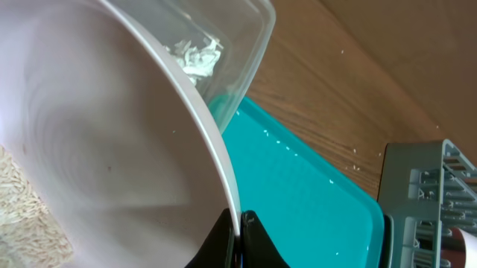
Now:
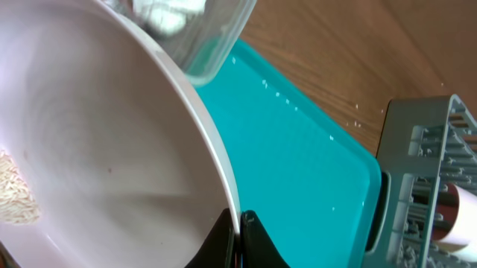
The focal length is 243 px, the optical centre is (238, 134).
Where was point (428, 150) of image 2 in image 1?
[431, 193]
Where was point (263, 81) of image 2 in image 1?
[265, 131]
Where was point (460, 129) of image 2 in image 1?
[458, 172]
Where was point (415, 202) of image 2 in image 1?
[421, 247]
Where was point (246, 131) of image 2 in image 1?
[249, 177]
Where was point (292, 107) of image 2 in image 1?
[292, 153]
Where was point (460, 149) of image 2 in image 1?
[461, 191]
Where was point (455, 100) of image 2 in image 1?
[448, 145]
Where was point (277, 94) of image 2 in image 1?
[278, 142]
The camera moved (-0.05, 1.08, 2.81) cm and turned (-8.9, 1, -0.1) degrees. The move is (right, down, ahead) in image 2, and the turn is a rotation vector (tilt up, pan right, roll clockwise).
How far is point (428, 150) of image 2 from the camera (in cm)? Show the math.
In image 1: (431, 193)
Lens distortion: small
Corrected for the turn = (431, 193) rotated by (8.9, -1, 0.1) degrees = (419, 154)
Shift in x = 419 - 428 = -9 px, too small to triangulate
Estimated depth ≈ 42.0 cm
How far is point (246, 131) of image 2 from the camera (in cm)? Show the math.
In image 1: (249, 177)
Lens distortion: small
Corrected for the turn = (249, 177) rotated by (8.9, -1, 0.1) degrees = (245, 139)
Shift in y = 139 - 131 = 8 px, too small to triangulate
Estimated depth ≈ 31.8 cm
